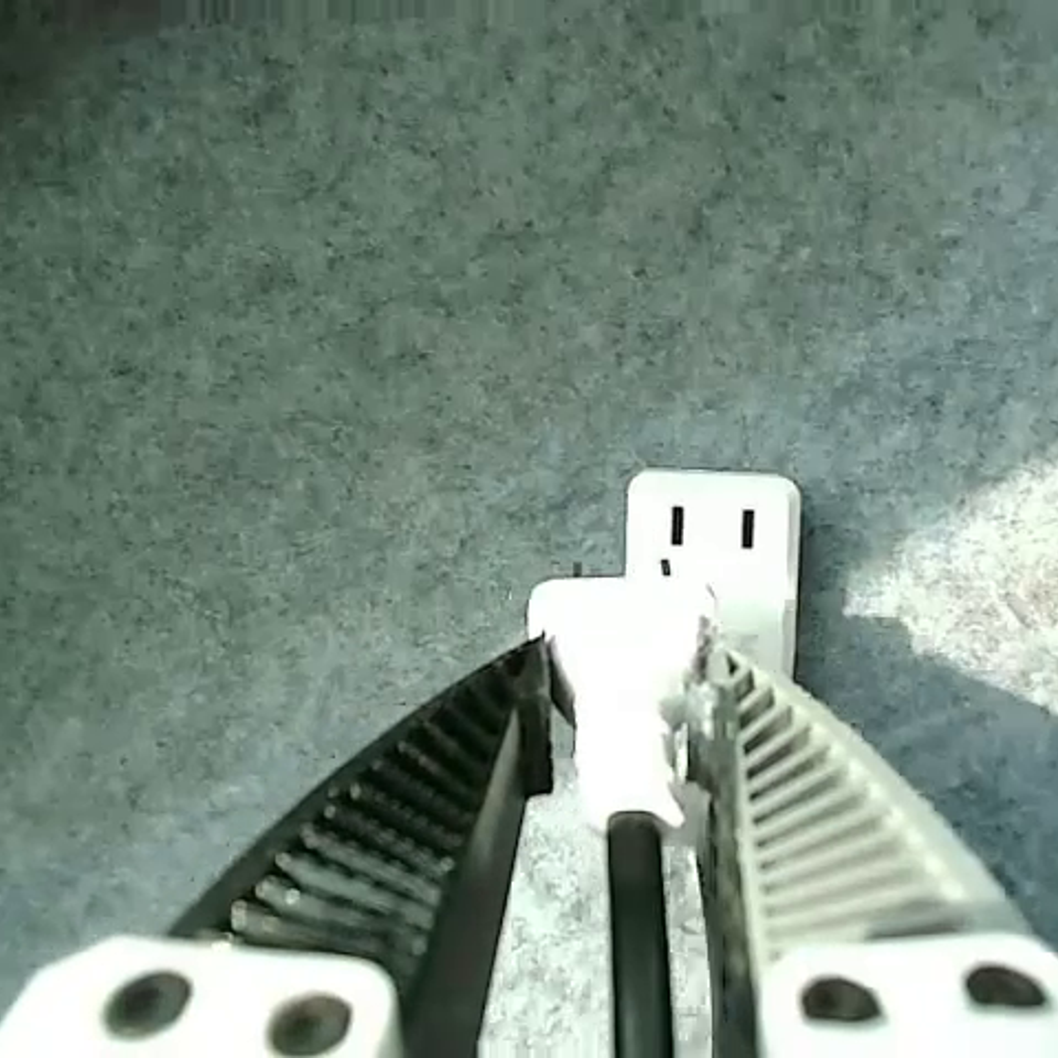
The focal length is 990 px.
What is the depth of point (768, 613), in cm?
17.0
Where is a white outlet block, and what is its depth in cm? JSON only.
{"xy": [717, 530], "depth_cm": 17.0}
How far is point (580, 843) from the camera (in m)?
0.20
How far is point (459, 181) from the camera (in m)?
0.19
